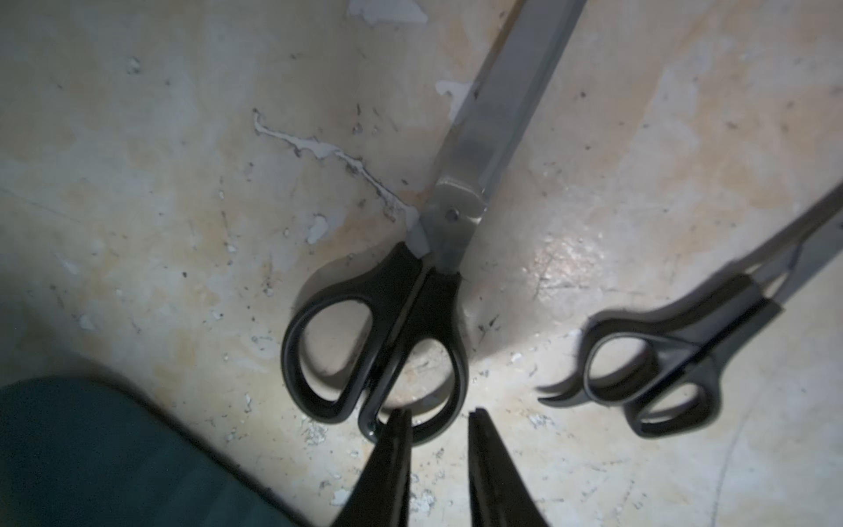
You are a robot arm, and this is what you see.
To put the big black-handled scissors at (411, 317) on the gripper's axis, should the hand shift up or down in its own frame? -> To aim directly at the big black-handled scissors at (411, 317), the end effector must shift, in its own frame, up.
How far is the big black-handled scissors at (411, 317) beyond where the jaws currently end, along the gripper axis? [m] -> In the pointing direction, the distance still to close between the jaws and the big black-handled scissors at (411, 317) is 0.02 metres.
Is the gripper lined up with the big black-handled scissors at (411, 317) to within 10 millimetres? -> no
